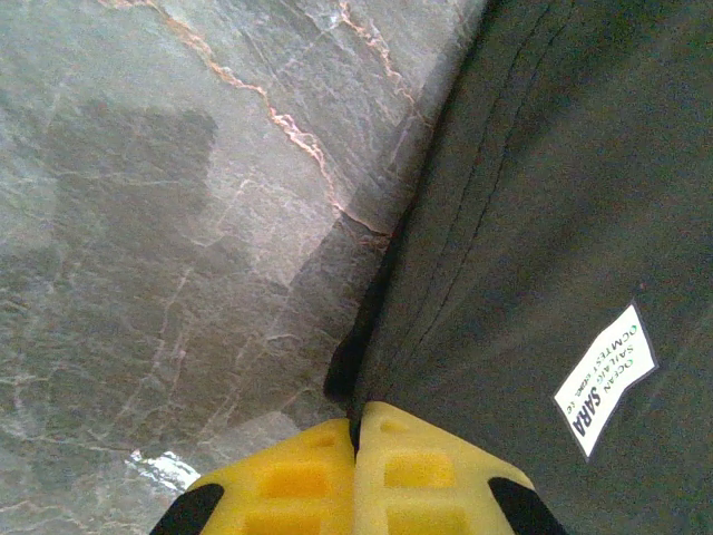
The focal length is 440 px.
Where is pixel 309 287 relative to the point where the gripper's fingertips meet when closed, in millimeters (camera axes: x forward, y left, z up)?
(8, 11, 30)

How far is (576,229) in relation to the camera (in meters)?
0.137

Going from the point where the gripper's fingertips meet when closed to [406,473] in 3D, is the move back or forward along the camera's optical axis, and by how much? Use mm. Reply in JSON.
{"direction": "back", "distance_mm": 22}

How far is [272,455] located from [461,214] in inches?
2.92

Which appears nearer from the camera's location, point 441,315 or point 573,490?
point 441,315

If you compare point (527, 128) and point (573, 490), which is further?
point (573, 490)

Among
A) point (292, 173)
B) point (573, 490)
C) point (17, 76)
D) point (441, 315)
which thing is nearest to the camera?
point (17, 76)

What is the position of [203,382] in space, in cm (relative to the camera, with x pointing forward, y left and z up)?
(9.5, 3.2, -2.5)

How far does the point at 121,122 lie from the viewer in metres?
0.078

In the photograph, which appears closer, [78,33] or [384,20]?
[78,33]

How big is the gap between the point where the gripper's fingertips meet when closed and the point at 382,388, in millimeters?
17

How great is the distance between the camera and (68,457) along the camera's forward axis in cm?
8.7

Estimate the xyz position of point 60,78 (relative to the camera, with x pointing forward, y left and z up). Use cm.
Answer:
(7.3, 4.9, 3.2)

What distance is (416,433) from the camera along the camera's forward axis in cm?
7.9

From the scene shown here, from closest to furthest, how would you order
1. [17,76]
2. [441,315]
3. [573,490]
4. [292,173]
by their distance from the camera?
[17,76] → [292,173] → [441,315] → [573,490]

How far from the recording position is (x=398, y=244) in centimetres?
10.8

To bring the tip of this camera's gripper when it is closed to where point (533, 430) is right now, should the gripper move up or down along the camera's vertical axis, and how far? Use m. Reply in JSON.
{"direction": "down", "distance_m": 0.019}

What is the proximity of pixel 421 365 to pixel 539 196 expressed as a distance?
0.059 m

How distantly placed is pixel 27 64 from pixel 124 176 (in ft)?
0.072

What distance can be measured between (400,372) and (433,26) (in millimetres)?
84

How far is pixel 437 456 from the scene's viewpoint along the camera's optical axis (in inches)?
2.79

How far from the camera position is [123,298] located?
0.085m

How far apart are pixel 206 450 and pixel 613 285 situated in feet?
0.455

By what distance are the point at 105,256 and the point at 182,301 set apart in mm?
17

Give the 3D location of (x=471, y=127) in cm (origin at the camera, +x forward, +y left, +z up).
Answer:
(10.9, -3.0, 3.5)

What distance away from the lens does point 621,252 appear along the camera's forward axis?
0.149m

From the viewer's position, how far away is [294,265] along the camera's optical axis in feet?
0.323
